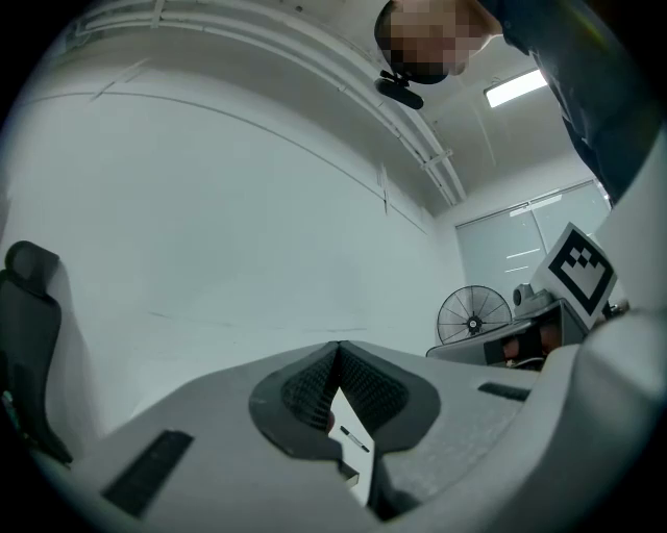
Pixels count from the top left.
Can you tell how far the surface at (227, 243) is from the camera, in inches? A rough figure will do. Maybe 23 in.
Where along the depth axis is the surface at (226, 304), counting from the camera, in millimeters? 529 mm, roughly.
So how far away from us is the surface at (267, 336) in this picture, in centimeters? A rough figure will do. Roughly 59 cm.
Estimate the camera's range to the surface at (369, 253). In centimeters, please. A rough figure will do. It's roughly 109 cm from the lens.
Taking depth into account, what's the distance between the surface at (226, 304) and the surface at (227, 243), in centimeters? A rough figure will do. I get 25 cm.
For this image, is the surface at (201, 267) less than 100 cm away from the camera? Yes.
